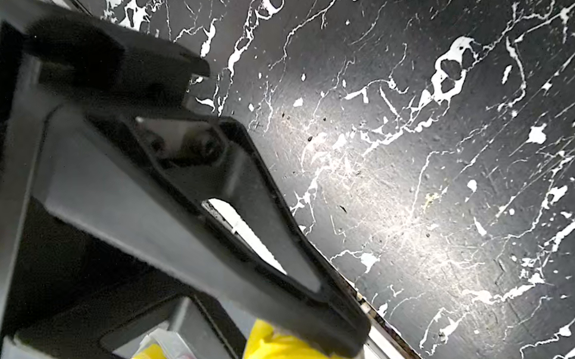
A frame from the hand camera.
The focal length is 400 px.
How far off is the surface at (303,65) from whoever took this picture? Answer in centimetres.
33.9 centimetres, roughly.

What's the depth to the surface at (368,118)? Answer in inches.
It's roughly 12.6 inches from the lens.

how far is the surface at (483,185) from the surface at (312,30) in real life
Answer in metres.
Looks like 0.173 metres.

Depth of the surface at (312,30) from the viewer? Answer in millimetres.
The depth is 329 millimetres.

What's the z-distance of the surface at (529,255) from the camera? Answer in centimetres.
Around 27.7 centimetres.

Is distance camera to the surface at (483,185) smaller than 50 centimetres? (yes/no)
Yes

